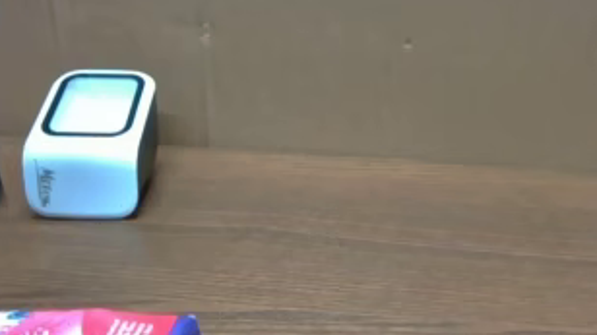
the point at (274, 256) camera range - 46.8 cm
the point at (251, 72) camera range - 62.5 cm
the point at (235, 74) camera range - 62.8 cm
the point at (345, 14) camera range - 58.9 cm
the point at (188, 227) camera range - 50.6 cm
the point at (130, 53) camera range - 63.3 cm
